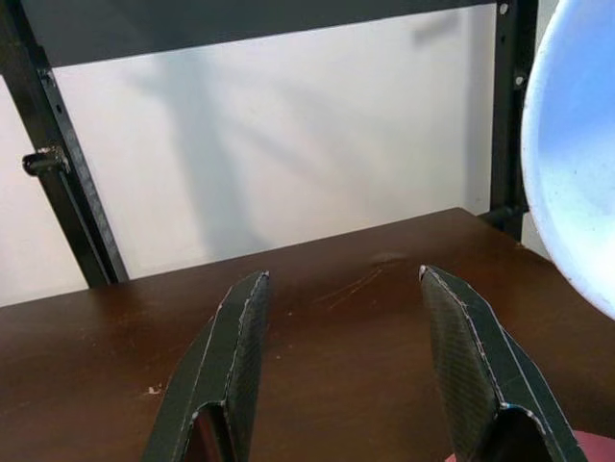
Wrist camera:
Estimate the camera's range to pixel (246, 219). No need to be exact.
83 centimetres

Tell me how far into the scene pixel (585, 129) sits, measured from the camera. No need to be exact.
14 centimetres

How far back from the lens is pixel (116, 279)? No need to be exact.
70 centimetres

